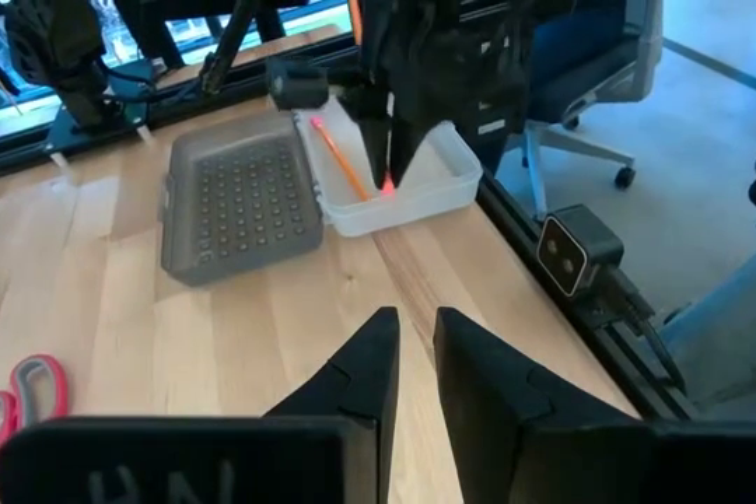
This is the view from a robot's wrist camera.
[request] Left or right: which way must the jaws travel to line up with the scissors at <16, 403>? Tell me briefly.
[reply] Pretty sure it's left.
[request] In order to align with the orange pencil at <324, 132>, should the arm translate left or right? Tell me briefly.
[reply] Hmm, left.
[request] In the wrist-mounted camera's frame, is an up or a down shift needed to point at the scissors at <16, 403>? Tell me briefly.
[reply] It's down.
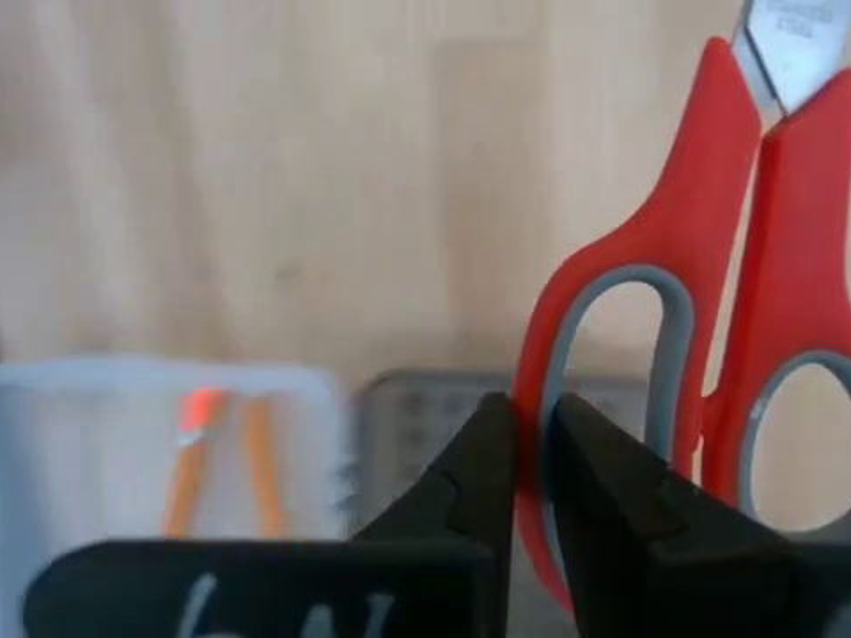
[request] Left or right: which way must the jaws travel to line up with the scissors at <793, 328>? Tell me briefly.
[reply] Pretty sure it's right.
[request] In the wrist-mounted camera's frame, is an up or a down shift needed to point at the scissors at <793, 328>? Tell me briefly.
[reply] It's up.
